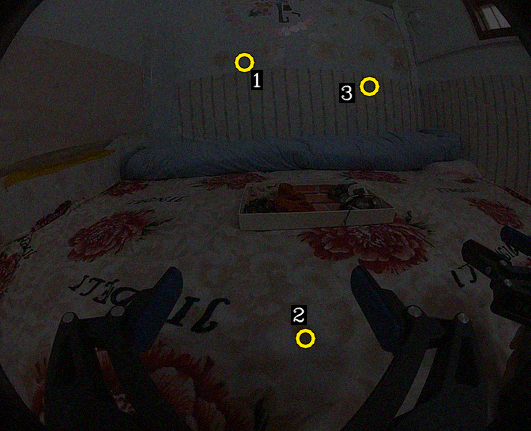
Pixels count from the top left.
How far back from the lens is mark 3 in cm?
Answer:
113.2cm
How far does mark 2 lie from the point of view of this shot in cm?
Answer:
16.8cm
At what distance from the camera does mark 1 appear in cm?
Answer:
110.9cm
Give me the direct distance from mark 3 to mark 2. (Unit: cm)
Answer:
157.2cm
